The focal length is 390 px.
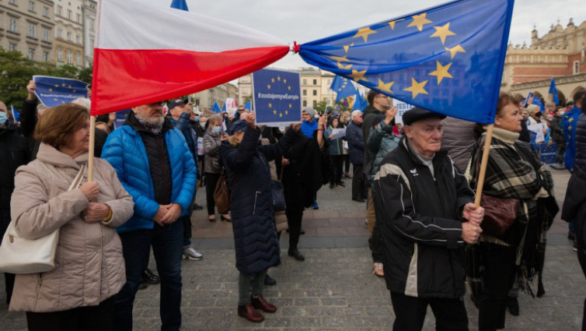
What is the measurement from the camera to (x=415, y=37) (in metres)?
2.51

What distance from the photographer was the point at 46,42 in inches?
2174

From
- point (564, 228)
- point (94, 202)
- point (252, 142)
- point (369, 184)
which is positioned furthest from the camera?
point (564, 228)

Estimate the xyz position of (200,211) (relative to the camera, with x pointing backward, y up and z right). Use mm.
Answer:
(-8617, -1007, -2041)

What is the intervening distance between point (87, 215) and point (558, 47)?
80.2 m

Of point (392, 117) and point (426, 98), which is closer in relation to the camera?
point (426, 98)

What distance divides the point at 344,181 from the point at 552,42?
2935 inches

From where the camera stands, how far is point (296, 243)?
5.57m

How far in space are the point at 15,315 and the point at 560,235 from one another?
24.4 feet

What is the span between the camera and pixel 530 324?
11.9 feet

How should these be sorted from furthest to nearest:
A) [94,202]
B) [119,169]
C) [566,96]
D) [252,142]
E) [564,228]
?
[566,96] → [564,228] → [252,142] → [119,169] → [94,202]

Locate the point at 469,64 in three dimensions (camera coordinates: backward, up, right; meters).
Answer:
(-2.42, 0.62, 1.08)

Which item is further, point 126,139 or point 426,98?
point 126,139

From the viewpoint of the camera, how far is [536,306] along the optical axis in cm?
396

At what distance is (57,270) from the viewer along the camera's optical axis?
7.31ft

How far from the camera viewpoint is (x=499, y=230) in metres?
3.05

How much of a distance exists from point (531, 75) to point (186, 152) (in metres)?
73.5

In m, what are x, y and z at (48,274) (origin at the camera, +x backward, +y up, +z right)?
(-2.21, -0.61, -1.38)

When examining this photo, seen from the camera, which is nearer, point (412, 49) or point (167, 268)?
point (412, 49)

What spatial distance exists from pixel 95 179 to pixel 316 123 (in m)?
4.13

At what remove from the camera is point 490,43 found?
2387 mm

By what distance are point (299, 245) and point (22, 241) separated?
14.3 feet

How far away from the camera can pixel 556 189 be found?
34.0ft
